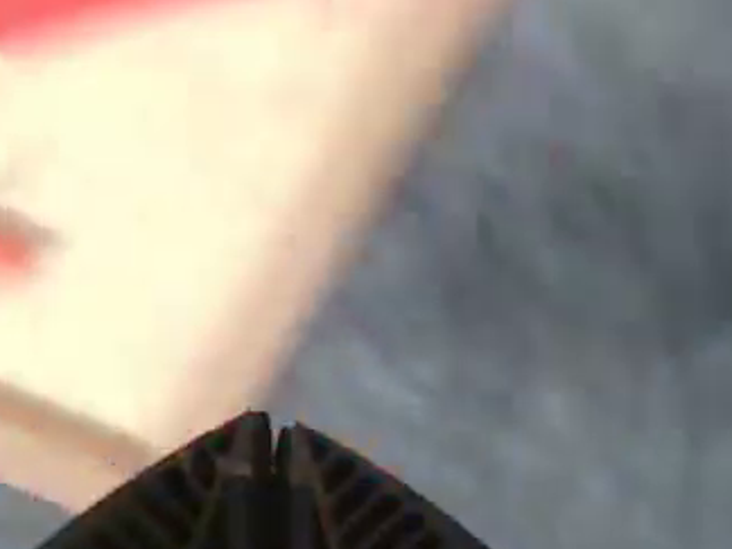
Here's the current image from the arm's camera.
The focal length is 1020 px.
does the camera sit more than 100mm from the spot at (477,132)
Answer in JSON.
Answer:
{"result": true}
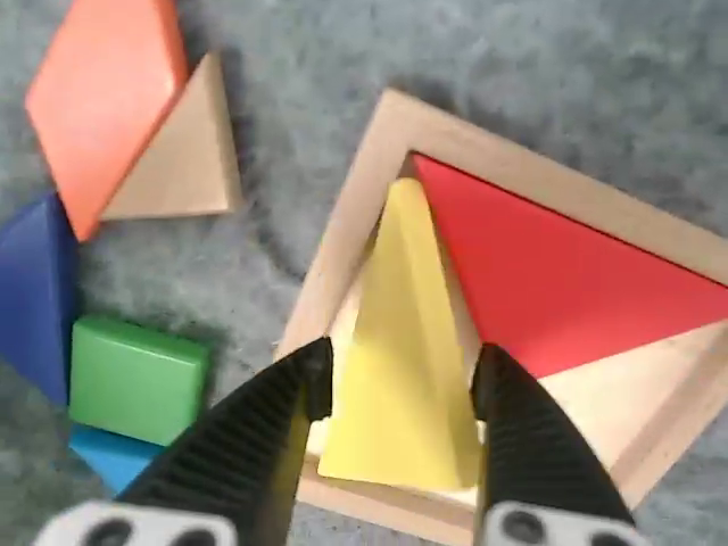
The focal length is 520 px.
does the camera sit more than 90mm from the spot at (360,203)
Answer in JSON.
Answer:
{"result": true}
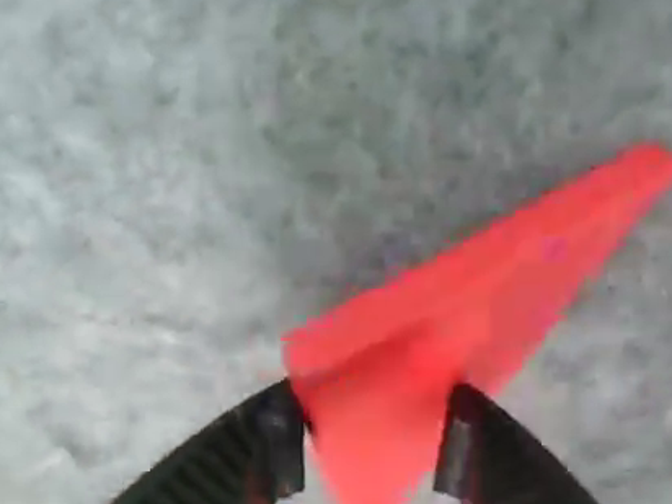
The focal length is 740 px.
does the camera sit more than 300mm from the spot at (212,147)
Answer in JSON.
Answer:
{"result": false}
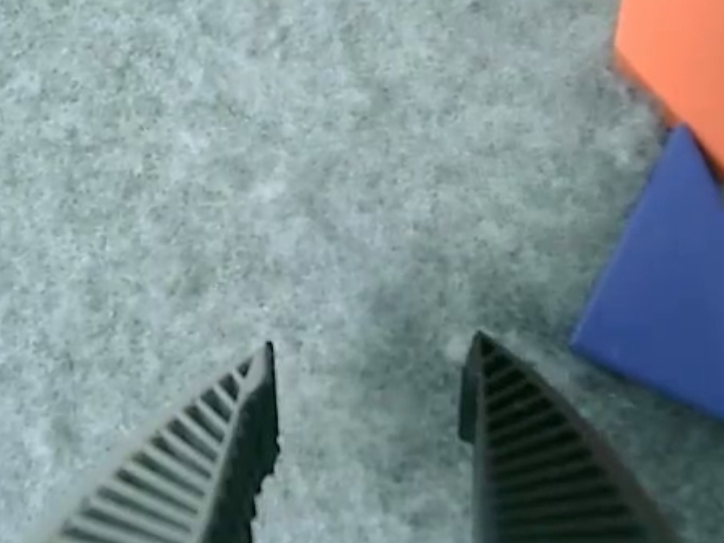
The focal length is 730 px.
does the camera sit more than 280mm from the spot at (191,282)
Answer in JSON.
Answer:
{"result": false}
